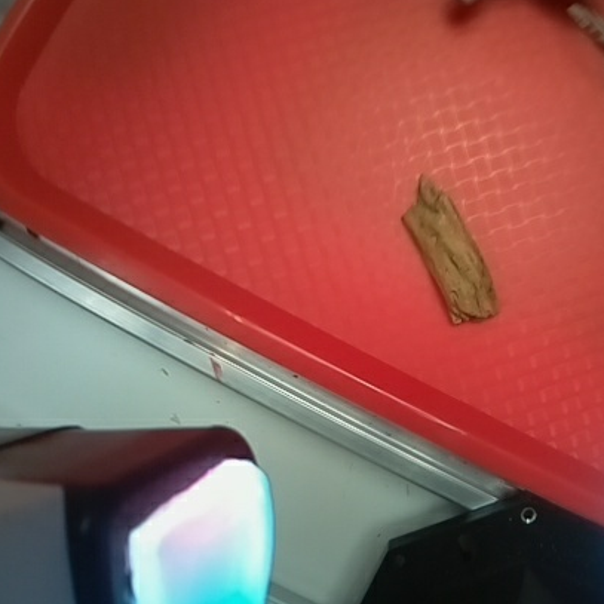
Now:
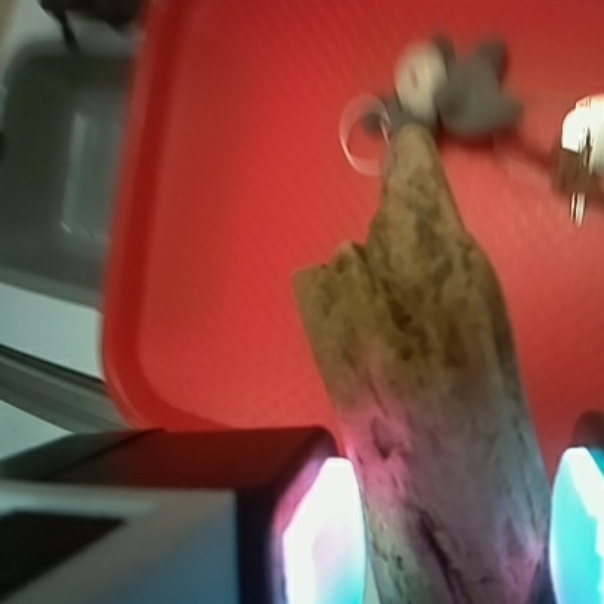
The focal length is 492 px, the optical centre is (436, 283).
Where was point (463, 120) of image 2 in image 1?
out of view
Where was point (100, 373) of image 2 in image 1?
out of view
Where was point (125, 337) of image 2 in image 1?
[26, 79]
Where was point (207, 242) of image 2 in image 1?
out of view
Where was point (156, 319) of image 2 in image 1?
[80, 69]
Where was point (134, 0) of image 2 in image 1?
out of view
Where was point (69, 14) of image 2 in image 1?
out of view
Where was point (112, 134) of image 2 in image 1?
out of view
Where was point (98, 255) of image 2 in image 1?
out of view
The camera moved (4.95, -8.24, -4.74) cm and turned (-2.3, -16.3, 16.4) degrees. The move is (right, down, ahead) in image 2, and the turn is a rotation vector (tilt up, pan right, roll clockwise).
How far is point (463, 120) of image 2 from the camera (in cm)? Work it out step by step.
Same point in image 1: out of view, so can't triangulate
Depth ≈ 20.8 cm
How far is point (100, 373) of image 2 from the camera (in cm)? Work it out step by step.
Same point in image 1: out of view, so can't triangulate
Depth ≈ 27.6 cm
